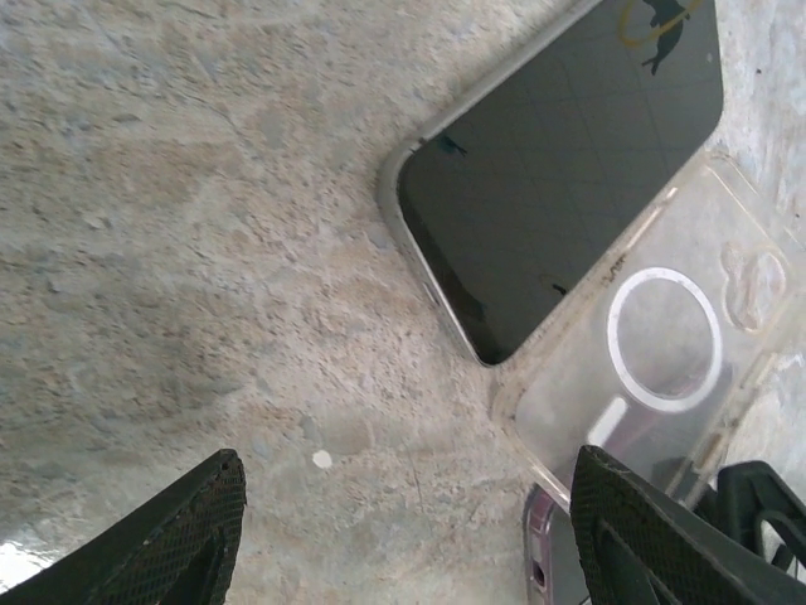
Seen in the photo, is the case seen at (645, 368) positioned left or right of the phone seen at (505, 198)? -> right
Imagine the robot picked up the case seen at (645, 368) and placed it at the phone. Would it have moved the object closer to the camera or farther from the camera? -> closer
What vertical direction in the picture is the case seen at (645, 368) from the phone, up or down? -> down
